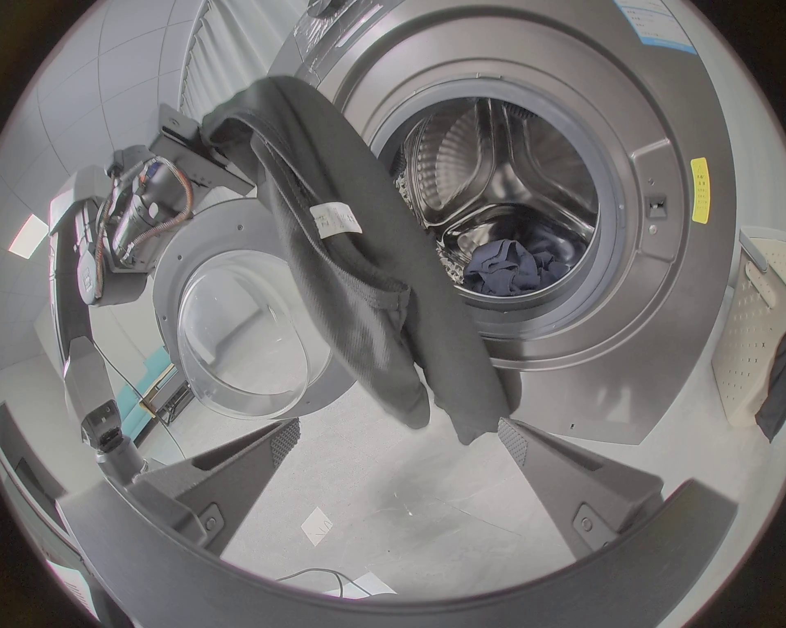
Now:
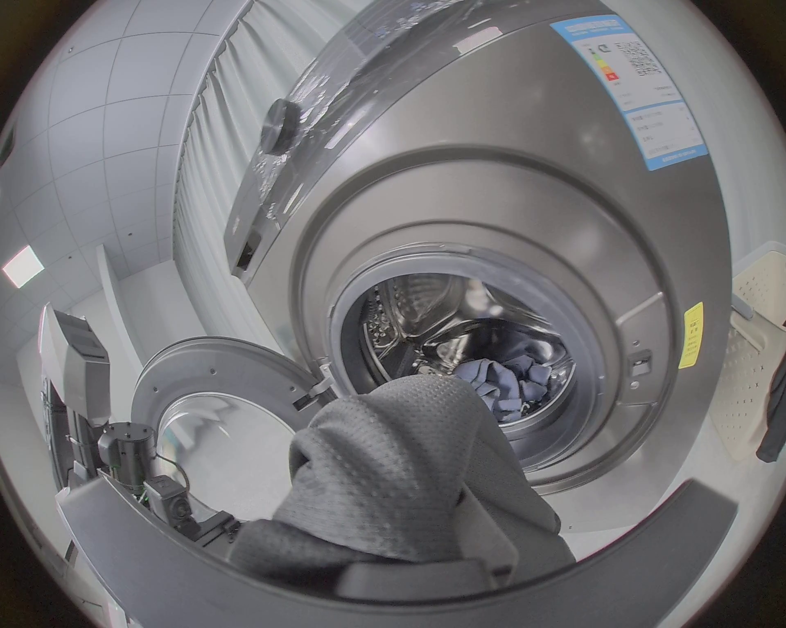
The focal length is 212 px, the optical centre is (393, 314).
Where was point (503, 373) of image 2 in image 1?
[524, 256]
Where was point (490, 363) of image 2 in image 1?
[512, 243]
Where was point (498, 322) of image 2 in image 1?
[523, 210]
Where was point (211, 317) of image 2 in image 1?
hidden
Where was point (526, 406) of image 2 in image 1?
[543, 288]
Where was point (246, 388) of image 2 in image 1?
[273, 242]
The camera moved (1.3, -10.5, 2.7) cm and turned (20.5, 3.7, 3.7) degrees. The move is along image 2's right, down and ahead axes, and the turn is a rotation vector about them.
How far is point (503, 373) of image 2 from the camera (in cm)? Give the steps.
In image 1: (524, 256)
Lens distortion: too large to triangulate
Depth ≈ 37.8 cm
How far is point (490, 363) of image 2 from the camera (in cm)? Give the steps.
In image 1: (512, 243)
Lens distortion: too large to triangulate
Depth ≈ 37.8 cm
